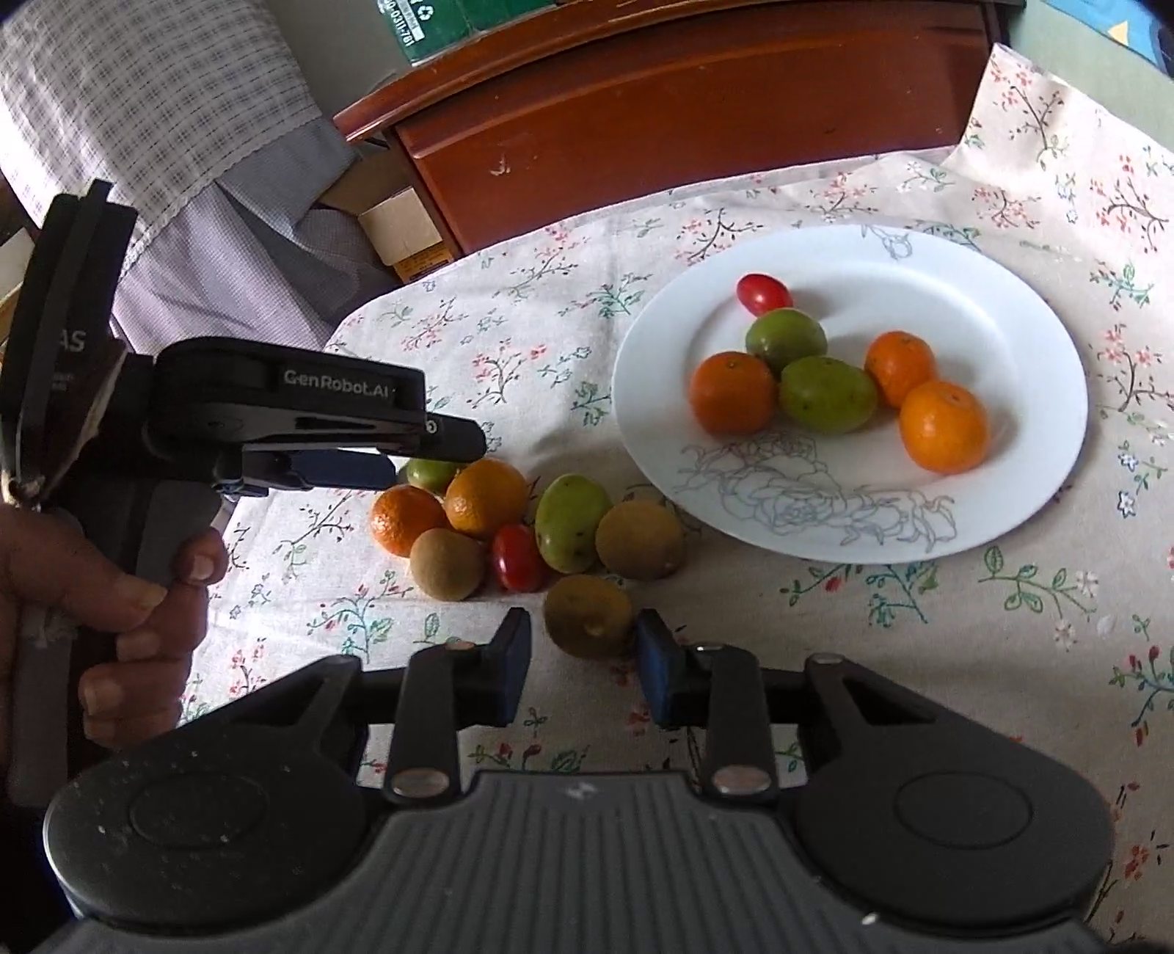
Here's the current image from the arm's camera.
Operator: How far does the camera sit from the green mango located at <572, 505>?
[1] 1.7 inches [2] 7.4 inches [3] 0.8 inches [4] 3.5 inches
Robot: 2
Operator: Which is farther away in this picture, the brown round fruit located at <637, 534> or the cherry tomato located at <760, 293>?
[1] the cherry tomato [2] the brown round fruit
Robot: 1
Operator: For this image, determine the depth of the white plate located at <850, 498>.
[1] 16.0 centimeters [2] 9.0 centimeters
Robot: 1
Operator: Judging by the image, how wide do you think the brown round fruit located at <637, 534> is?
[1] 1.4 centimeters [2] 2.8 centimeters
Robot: 2
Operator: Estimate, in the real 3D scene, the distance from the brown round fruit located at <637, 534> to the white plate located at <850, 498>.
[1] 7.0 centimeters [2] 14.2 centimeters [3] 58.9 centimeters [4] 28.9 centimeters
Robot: 1
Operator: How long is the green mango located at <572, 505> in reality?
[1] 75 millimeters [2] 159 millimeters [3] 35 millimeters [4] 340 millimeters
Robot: 3
